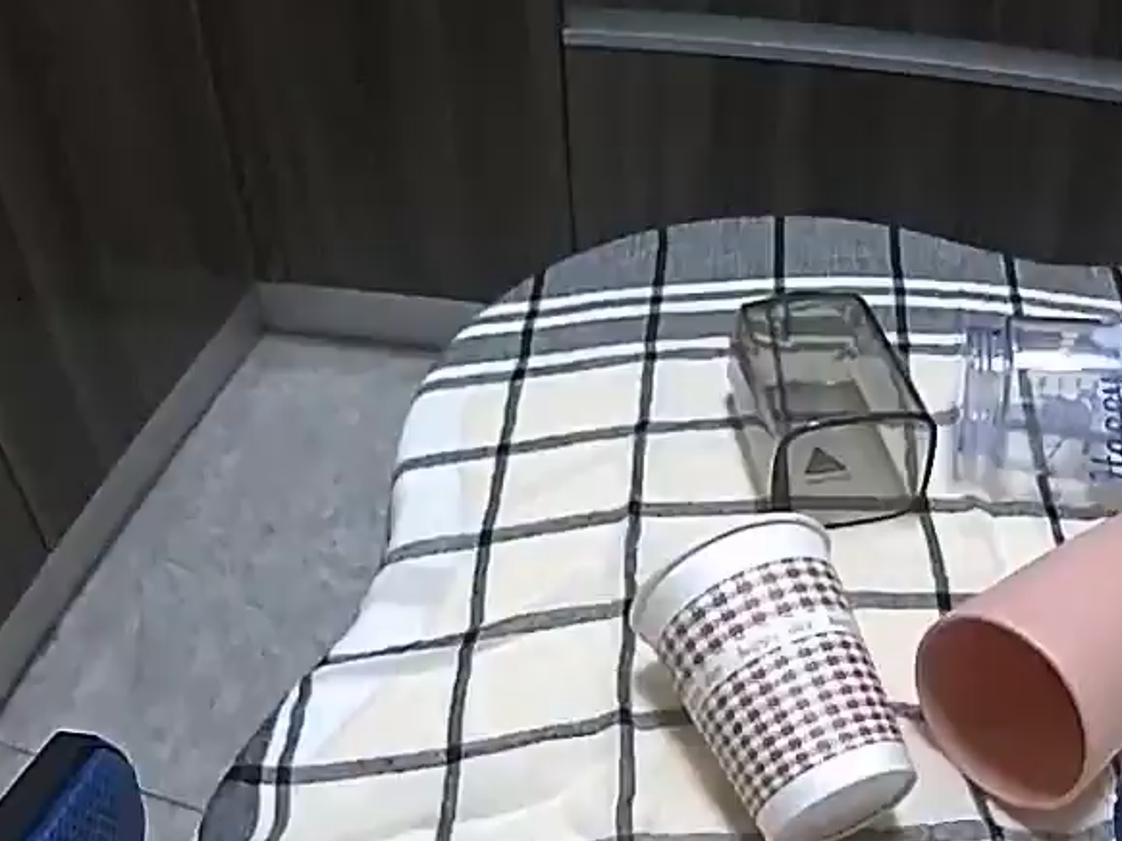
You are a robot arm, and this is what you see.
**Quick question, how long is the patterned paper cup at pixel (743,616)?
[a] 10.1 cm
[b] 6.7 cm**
[a]

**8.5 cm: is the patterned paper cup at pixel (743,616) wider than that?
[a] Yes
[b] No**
[b]

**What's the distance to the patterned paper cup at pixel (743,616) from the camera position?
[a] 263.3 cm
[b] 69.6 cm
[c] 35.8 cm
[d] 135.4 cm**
[c]

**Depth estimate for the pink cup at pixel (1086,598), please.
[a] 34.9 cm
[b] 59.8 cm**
[a]

